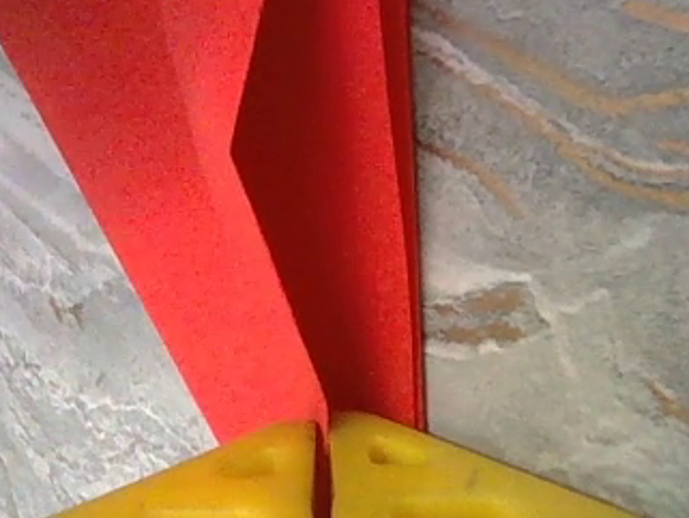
Lining my fingers up with the red paper @ (213, 69) takes a sideways move of 1.3 cm left.
The gripper-frame vertical offset from the gripper line to the red paper @ (213, 69) comes out to 3.7 cm up.
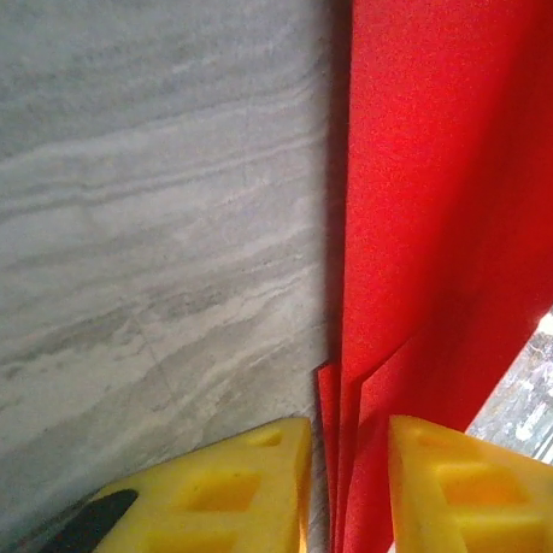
Lining my fingers up with the layered red paper @ (488, 77) takes a sideways move of 2.8 cm right.
The gripper-frame vertical offset from the gripper line to the layered red paper @ (488, 77) comes out to 6.5 cm up.
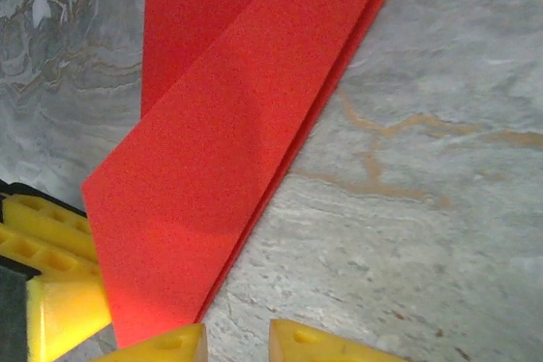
Lining my fingers up with the red paper sheet @ (251, 45) takes a sideways move of 0.4 cm right.
The gripper-frame vertical offset from the gripper line to the red paper sheet @ (251, 45) comes out to 6.5 cm up.
